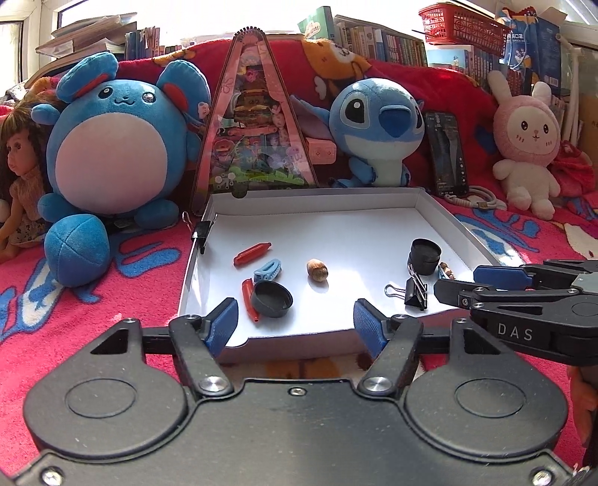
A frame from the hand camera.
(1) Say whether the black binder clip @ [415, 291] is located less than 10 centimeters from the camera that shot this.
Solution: Nope.
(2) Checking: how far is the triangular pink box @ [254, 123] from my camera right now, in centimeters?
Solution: 33.1
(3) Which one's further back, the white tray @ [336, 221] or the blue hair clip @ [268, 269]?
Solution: white tray
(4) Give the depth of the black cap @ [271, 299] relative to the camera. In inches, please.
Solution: 8.8
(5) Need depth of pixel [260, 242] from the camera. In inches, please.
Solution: 12.2
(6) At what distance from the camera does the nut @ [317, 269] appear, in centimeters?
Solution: 25.3
